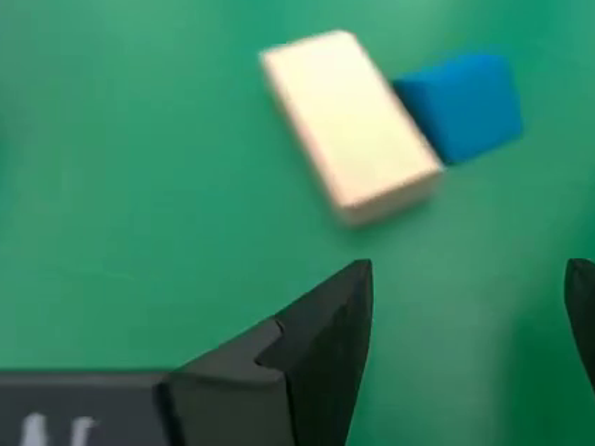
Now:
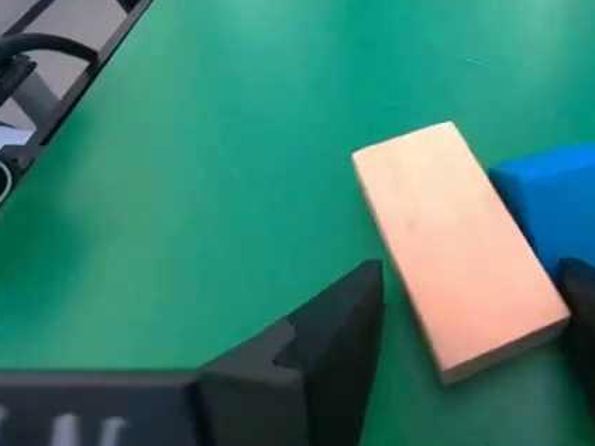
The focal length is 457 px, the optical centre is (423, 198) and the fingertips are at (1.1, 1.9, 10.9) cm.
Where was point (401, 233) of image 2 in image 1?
[310, 108]
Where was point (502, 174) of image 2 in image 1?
[403, 82]
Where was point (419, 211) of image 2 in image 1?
[325, 92]
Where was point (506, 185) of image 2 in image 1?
[406, 90]
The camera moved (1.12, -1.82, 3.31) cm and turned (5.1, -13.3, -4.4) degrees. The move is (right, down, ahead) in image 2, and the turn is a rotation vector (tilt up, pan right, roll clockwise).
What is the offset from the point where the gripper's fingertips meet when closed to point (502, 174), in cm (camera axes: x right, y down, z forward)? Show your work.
Match in image 1: (403, 82)
Lens distortion: small
With the camera's turn undone = (403, 82) rotated by (-5.1, 13.3, 4.4) degrees = (517, 126)
Disparity in y = 126 - 174 = -48 px
Pixels from centre = 126 - 198 = -72 px
Depth = (focal length * move down - pixels from centre * move ahead) / disparity = (457 * (-1.82) - (-72) * 3.31) / (-48) = (-831.74 - (-238.32)) / (-48) = -593.42 / (-48) = 12.4 cm
Right of the camera = (x - centre x) * depth / focal length = (502 - 423) * 12.4 / 457 = 2.1 cm
Down from the camera = (y - centre y) * depth / focal length = (174 - 198) * 12.4 / 457 = -0.7 cm
Offset = (right, down, depth) - fingertips = (2.1, -0.7, 12.4) - (1.1, 1.9, 10.9) = (1.0, -2.6, 1.5) cm
Is that point where the fingertips would close? no
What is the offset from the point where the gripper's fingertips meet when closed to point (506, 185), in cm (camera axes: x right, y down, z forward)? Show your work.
Match in image 1: (406, 90)
Lens distortion: small
With the camera's turn undone = (406, 90) rotated by (-5.1, 13.3, 4.4) degrees = (519, 134)
Disparity in y = 134 - 185 = -51 px
Pixels from centre = 134 - 198 = -64 px
Depth = (focal length * move down - pixels from centre * move ahead) / disparity = (457 * (-1.82) - (-64) * 3.31) / (-51) = (-831.74 - (-211.84)) / (-51) = -619.9 / (-51) = 12.2 cm
Right of the camera = (x - centre x) * depth / focal length = (506 - 423) * 12.2 / 457 = 2.2 cm
Down from the camera = (y - centre y) * depth / focal length = (185 - 198) * 12.2 / 457 = -0.3 cm
Offset = (right, down, depth) - fingertips = (2.2, -0.3, 12.2) - (1.1, 1.9, 10.9) = (1.1, -2.2, 1.3) cm
Is that point where the fingertips would close? no
